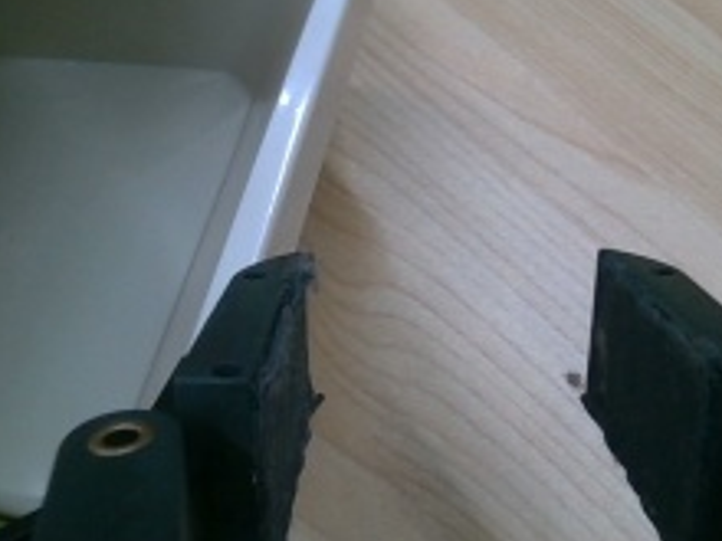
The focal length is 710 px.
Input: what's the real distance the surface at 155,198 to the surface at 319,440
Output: Straight-line distance, the surface at 155,198 to the surface at 319,440: 3.1 in.
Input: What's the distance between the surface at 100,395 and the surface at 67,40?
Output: The estimated distance from the surface at 67,40 to the surface at 100,395 is 4.3 in.
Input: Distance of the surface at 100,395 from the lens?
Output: The surface at 100,395 has a depth from the camera of 6.5 in.
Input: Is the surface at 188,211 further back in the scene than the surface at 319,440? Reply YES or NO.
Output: YES
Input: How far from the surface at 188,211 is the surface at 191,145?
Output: Measured point to point, the surface at 191,145 and the surface at 188,211 are 0.9 in apart.
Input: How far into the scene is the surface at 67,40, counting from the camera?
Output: From the look of it, the surface at 67,40 is 8.3 in from the camera.
